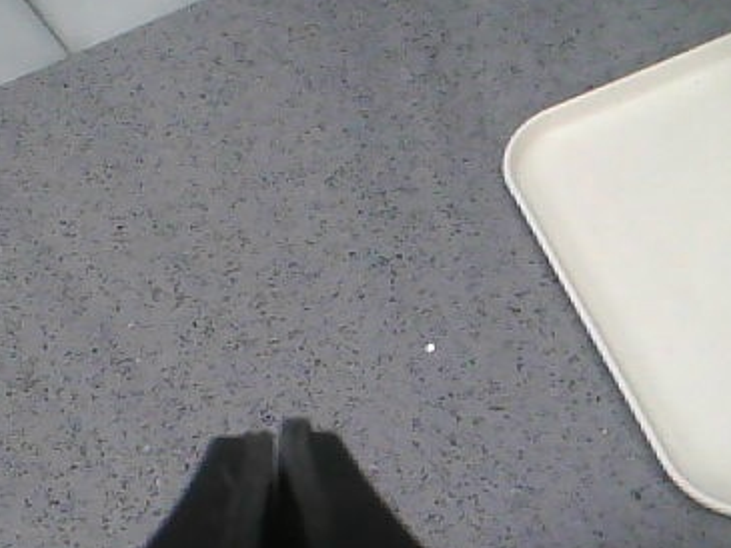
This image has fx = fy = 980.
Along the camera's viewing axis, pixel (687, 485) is 39 cm out.
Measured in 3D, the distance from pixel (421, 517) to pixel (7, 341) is 25 cm.
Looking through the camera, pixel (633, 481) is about 40 cm away.
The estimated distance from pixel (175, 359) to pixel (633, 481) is 22 cm.
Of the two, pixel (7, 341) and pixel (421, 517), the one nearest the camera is pixel (421, 517).
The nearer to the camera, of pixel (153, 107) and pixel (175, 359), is pixel (175, 359).
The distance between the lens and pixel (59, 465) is 47 cm.
